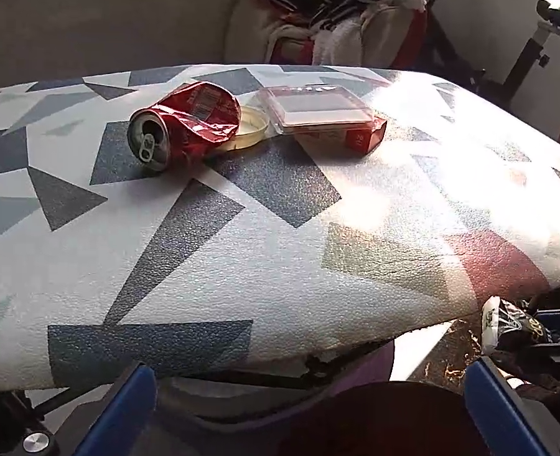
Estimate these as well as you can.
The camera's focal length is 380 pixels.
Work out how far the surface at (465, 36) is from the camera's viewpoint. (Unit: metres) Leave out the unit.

1.437

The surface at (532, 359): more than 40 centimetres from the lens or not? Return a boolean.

False

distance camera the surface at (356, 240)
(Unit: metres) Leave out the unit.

0.266

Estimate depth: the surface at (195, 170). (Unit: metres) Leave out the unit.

0.328

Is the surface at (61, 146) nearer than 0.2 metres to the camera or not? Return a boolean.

False

